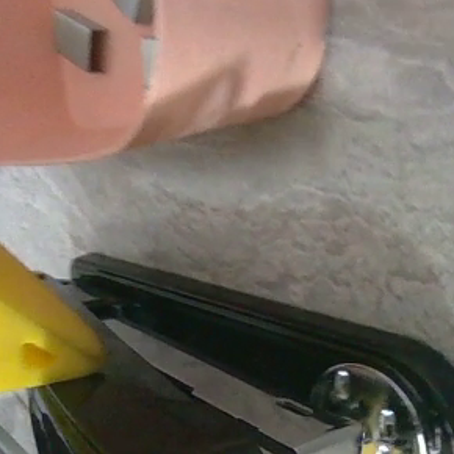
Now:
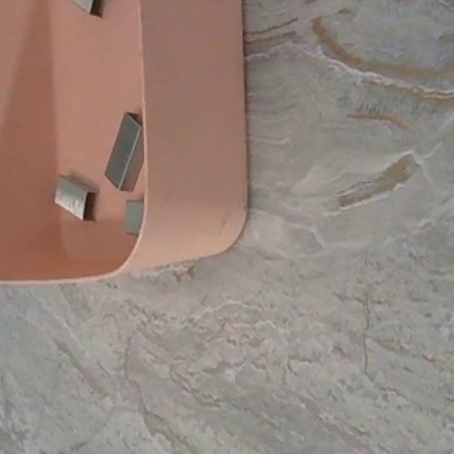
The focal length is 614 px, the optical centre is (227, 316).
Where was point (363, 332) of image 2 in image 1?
out of view
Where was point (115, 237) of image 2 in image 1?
[130, 94]
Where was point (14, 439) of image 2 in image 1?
hidden
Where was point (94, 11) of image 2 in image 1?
out of view
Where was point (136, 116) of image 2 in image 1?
out of view
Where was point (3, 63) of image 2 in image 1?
out of view
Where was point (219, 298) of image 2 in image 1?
[281, 181]
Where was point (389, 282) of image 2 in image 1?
out of view
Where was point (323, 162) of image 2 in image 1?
out of view
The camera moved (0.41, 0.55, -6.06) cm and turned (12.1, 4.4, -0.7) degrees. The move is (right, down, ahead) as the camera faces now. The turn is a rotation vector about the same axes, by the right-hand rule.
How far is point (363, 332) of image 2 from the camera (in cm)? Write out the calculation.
Same point in image 1: out of view, so can't triangulate
Depth ~ 16.2 cm
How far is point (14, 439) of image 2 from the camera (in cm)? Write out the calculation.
Same point in image 1: hidden, so can't triangulate
Depth ~ 32.9 cm
